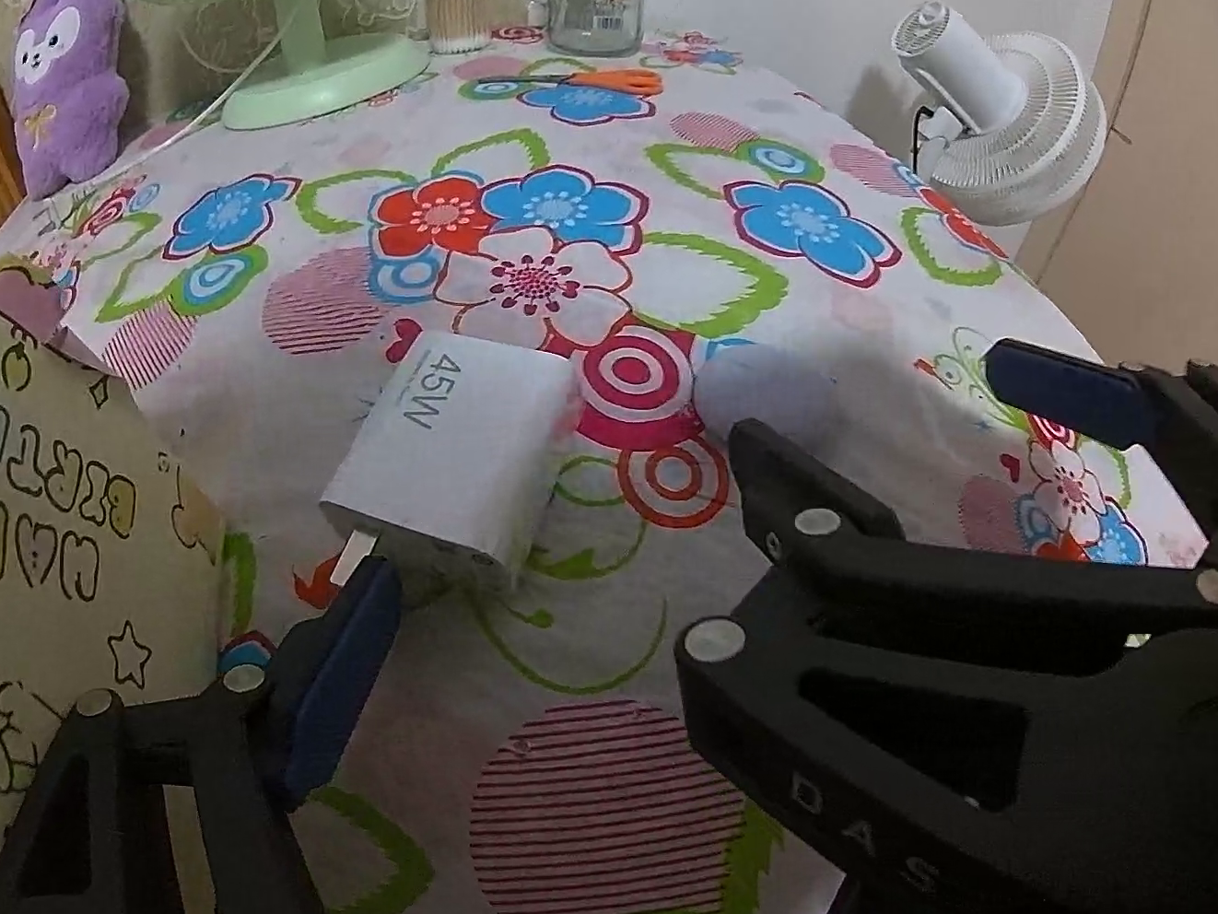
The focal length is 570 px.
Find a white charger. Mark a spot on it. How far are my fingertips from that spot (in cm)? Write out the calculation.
Where the fingertips would meet: at (571, 563), depth ≈ 13.1 cm
White charger: at (446, 480), depth ≈ 11.9 cm
Ahead = object depth − fingertip depth = 11.9 − 13.1 = -1.2 cm
Right of the fingertips ≈ -2.7 cm
Down from the fingertips ≈ -2.1 cm
Total distance = √(ahead² + right² + down²) = √((-1.2)² + (-2.7)² + (-2.1)²) = 3.6 cm
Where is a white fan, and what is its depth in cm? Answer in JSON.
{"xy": [1014, 143], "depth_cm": 43.3}
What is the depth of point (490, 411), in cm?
13.0
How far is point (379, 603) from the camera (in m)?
0.100
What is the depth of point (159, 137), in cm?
34.4
